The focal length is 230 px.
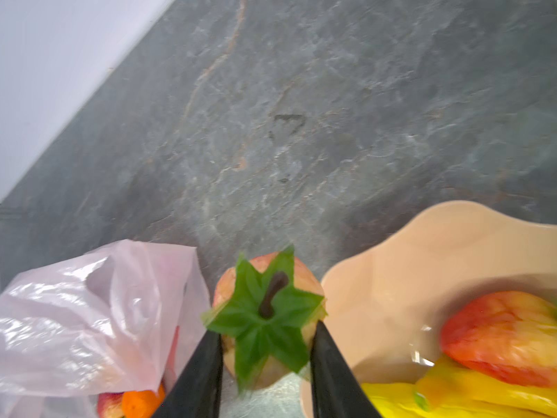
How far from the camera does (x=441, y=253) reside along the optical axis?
0.190 metres

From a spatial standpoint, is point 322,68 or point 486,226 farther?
point 322,68

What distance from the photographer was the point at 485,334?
0.169m

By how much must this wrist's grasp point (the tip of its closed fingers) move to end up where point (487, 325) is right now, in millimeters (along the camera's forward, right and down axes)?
(75, 148, 26)

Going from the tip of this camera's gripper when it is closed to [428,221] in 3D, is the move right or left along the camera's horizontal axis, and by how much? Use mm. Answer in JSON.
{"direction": "right", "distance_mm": 111}

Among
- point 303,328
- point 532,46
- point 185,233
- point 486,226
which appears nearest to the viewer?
point 303,328

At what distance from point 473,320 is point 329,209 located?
0.457 feet

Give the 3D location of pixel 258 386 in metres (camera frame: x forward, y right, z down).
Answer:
(0.078, -0.007, 0.054)

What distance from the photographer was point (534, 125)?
0.661 ft

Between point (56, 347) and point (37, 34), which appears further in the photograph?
point (37, 34)

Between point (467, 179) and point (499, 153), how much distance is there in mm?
30

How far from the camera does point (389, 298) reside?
21.8cm

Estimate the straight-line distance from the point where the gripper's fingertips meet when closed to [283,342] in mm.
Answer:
22

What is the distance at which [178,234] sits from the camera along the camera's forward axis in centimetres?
34.6

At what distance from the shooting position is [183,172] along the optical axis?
0.346 m

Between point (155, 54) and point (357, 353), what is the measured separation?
495mm

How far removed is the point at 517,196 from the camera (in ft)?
0.669

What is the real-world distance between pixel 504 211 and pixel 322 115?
0.182 metres

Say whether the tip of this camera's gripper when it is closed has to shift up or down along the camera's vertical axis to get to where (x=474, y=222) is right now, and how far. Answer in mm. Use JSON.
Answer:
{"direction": "up", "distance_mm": 39}

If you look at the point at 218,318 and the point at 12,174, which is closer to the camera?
the point at 218,318

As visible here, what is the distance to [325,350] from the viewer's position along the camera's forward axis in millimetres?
72

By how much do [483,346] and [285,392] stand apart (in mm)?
197

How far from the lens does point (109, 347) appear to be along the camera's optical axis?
232mm

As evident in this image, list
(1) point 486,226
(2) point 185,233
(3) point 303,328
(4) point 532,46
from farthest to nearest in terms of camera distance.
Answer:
(2) point 185,233 > (4) point 532,46 > (1) point 486,226 > (3) point 303,328

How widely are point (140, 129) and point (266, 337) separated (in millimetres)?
428

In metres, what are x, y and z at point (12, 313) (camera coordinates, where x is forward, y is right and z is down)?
(0.217, -0.260, 0.095)

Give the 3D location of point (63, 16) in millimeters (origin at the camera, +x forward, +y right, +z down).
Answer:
(355, -355, -297)
